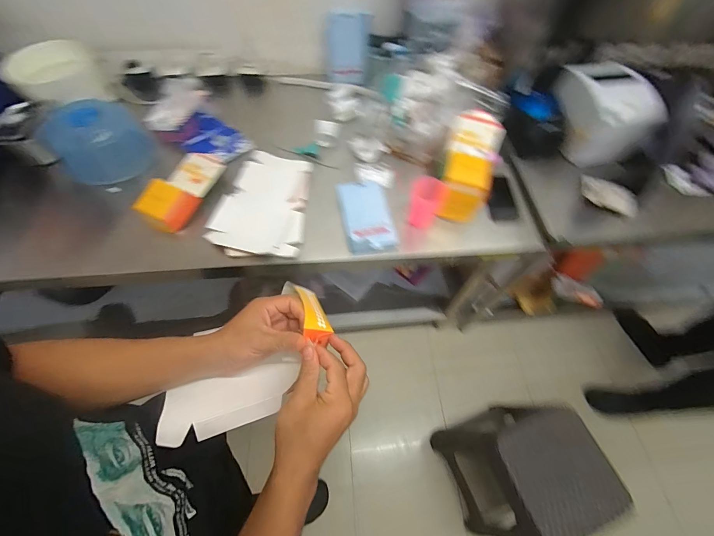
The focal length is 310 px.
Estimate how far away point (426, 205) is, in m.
0.741
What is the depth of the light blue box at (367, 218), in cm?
81.2
